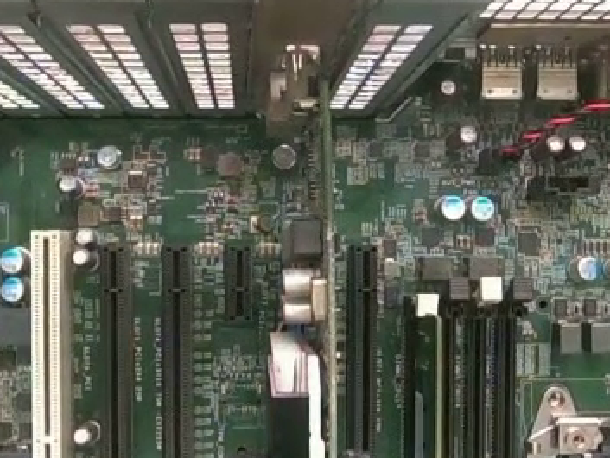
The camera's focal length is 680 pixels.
Which is at less depth: the green motherboard near (146, 180) or the gpu near (298, 412)? Return JSON.
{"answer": "gpu"}
Which is at less depth: the surface at (311, 69) or the surface at (225, 303)? Return JSON.
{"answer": "surface at (311, 69)"}
Which is at less depth: the surface at (317, 83) or the surface at (59, 211)? Return JSON.
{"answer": "surface at (317, 83)"}
I'd like to know the distance between the gpu near (298, 412) and the green motherboard near (146, 180). Use centimeters. Return JSON.
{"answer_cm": 11.4}
Tell me how far into the scene the surface at (500, 196) sits, measured from the camera. Use centimeters. Return JSON.
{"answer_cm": 23.4}
How far does the surface at (95, 220) lie from the point of view of this shot? Use centimeters. Return JSON.
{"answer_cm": 22.1}
What is the depth value of the surface at (450, 229)? Use centimeters. Return JSON.
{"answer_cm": 23.2}
